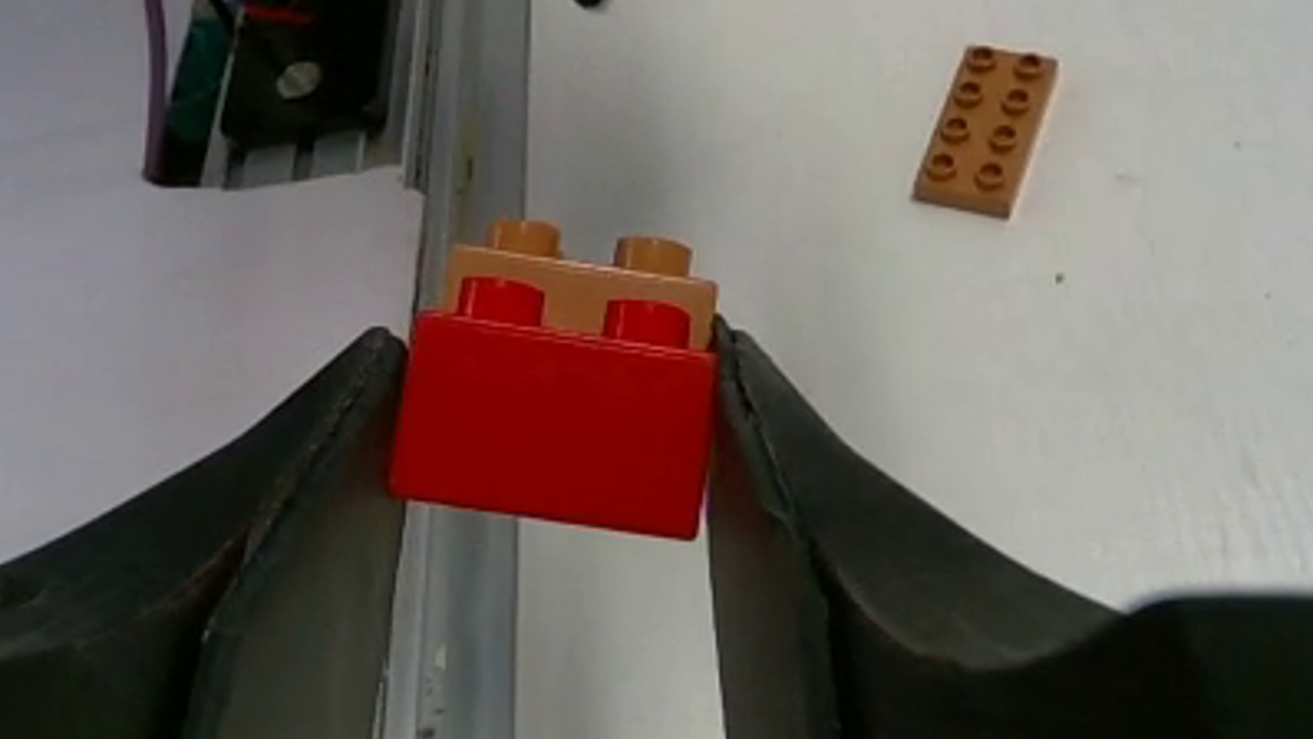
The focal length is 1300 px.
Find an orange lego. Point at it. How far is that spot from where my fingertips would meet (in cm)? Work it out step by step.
Where the fingertips would meet: pixel (559, 358), depth ≈ 14.9 cm
Orange lego: pixel (978, 160), depth ≈ 42.5 cm
Forward = object depth − fingertip depth = 42.5 − 14.9 = 27.6 cm
Right of the fingertips ≈ 12.6 cm
Down from the fingertips ≈ -3.4 cm
Distance = √(forward² + right² + down²) = √(27.6² + 12.6² + (-3.4)²) = 30.5 cm
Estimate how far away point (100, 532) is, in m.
0.089
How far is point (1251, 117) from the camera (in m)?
0.419
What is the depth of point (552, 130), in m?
0.493
